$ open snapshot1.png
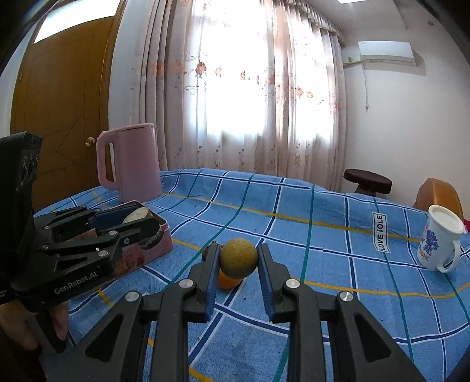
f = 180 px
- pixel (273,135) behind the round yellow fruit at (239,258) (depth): 125 centimetres.
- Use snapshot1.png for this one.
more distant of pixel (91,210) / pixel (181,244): Pixel (181,244).
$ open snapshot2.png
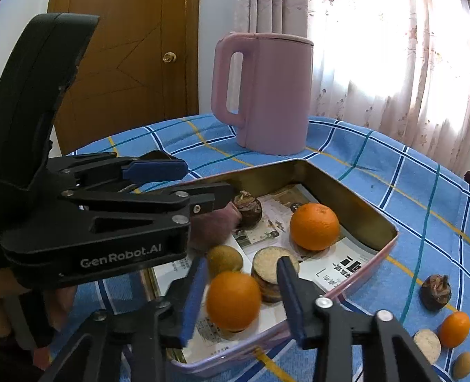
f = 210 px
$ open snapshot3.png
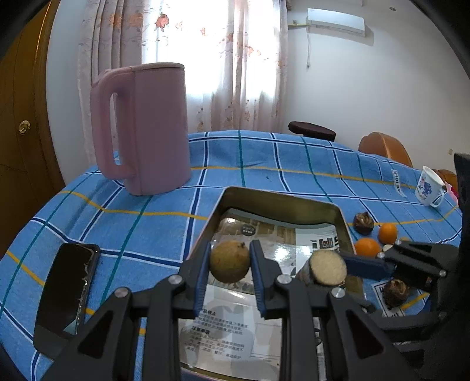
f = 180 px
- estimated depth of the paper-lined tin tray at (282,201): 22 centimetres.
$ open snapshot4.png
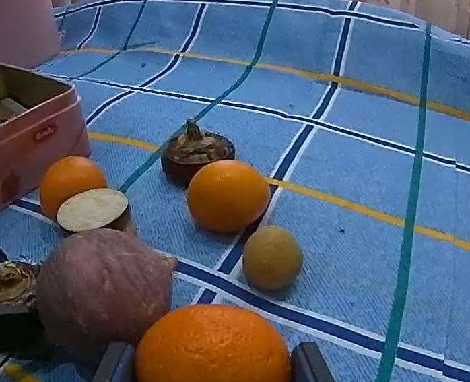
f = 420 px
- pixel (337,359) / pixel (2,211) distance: 20 centimetres.
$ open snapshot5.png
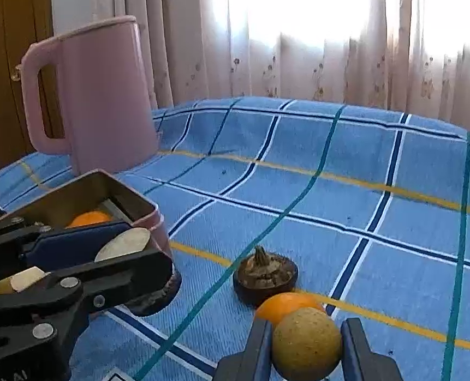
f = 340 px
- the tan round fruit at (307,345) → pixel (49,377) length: 8 centimetres.
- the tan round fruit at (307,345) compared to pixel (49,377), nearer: Pixel (49,377).
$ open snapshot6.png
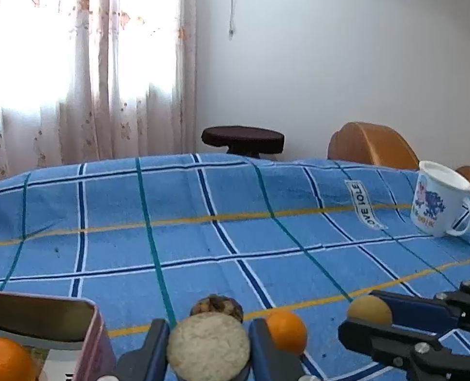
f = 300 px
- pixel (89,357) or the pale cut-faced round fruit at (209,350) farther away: Pixel (89,357).
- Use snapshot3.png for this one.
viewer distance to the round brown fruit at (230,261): 10 centimetres.
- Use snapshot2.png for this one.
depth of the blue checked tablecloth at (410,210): 23 centimetres.
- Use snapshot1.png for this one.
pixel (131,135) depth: 39 centimetres.
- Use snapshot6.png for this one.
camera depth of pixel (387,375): 16 centimetres.
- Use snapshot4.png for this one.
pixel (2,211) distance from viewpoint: 22 centimetres.
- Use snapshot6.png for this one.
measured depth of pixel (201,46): 239 centimetres.
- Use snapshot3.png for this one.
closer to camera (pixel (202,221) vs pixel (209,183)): Pixel (202,221).
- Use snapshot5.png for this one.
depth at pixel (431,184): 28 centimetres.
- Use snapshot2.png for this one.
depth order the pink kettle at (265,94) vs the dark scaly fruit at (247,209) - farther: The pink kettle.
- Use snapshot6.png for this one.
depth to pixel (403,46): 205 centimetres.
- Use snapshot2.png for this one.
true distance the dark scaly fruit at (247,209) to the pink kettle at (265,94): 22 centimetres.
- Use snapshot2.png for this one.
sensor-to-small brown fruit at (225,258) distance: 15 centimetres.
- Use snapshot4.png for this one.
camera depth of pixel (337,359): 14 centimetres.
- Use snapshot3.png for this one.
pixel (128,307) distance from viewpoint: 6 centimetres.
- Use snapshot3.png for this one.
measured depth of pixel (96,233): 19 centimetres.
